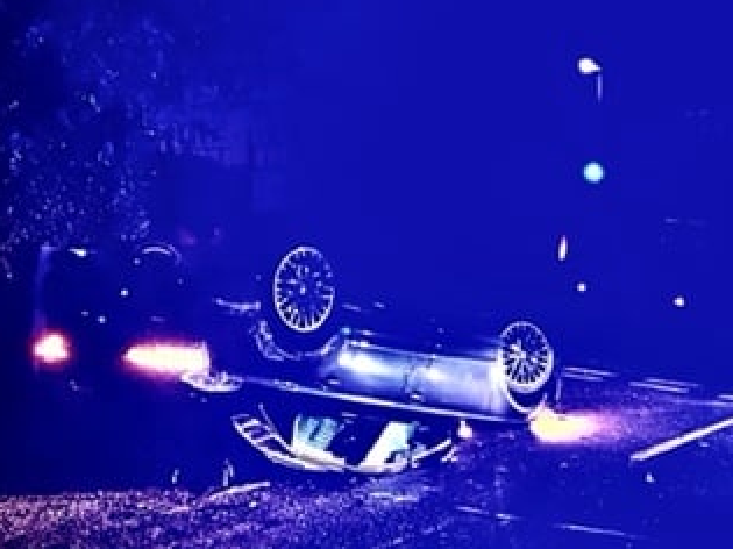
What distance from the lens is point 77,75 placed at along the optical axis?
1375 centimetres

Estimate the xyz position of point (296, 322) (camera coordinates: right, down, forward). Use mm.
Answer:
(-514, 360, 8067)

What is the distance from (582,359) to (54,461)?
9.11 m

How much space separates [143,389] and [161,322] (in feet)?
1.90

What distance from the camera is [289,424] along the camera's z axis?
28.6 ft

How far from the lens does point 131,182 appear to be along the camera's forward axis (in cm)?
1451

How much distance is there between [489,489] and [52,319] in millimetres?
3824

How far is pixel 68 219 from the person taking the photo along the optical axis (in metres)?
13.8

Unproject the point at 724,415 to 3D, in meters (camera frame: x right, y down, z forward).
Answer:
(4.11, 1.62, 11.77)

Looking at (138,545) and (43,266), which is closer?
(138,545)

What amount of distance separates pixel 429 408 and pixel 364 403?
53cm

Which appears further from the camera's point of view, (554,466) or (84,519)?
(554,466)

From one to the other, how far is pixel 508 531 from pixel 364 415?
1.59 metres

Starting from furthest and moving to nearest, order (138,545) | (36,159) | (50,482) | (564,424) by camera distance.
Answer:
(36,159)
(564,424)
(50,482)
(138,545)

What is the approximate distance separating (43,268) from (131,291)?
0.95m

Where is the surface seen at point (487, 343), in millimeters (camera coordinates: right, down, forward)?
(997, 563, 8589)

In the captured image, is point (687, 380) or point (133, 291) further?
point (687, 380)

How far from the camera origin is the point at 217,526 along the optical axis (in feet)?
22.8

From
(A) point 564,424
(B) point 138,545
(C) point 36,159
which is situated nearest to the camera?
(B) point 138,545

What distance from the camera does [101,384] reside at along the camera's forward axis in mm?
8738

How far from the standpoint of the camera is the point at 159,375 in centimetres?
844

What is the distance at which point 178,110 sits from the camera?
51.9 feet

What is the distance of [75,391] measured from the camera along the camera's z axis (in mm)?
8906
